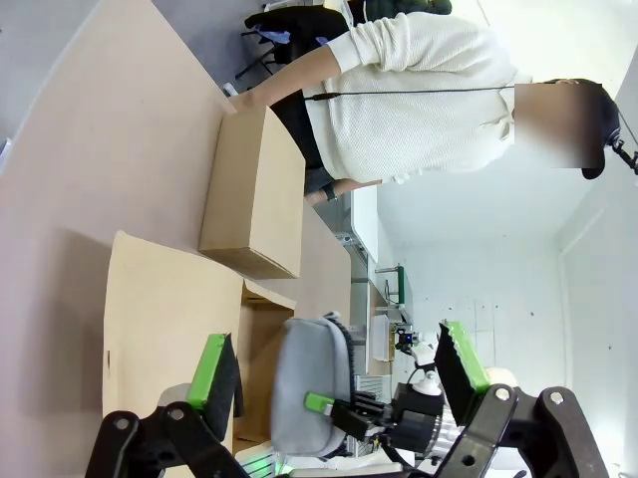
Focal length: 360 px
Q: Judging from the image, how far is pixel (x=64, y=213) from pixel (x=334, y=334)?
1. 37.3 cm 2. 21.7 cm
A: 1
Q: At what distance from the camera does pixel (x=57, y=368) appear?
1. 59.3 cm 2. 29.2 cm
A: 2
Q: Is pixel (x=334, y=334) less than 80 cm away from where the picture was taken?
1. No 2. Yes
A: 2
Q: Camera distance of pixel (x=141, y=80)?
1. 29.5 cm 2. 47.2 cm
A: 2
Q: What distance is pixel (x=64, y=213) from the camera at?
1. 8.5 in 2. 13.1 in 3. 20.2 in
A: 2
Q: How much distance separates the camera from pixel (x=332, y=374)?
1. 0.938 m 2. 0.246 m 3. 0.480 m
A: 3
